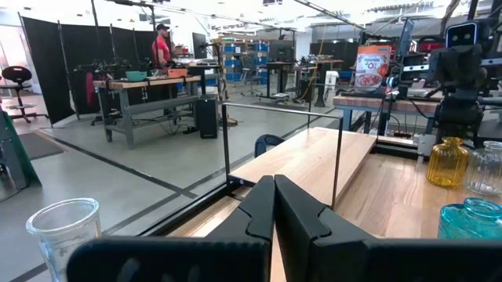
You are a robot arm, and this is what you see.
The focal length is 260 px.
Estimate the sideways and vertical offset of the blue vase from the gripper's line of sight. (Unit: centimetres)
right: 23.7 cm, then down: 12.3 cm

Along the gripper's pointing direction, would the blue vase lie beyond a 30 cm advance?
nope

